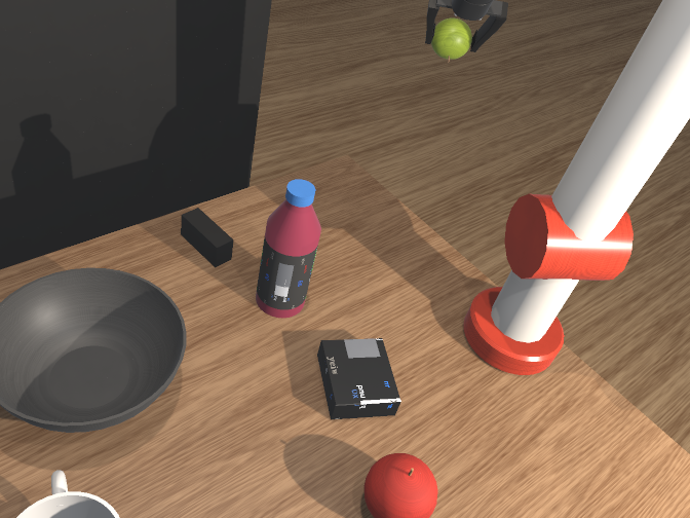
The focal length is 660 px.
Camera-to-box located at x=357, y=378 range in mm?
Answer: approximately 710 mm
Tell me the distance from the camera to the bowl located at x=81, y=348. Report lengths in mm.
Answer: approximately 697 mm
camera to the spot at pixel x=72, y=414 distance pls
Report lengths in mm.
Answer: approximately 639 mm
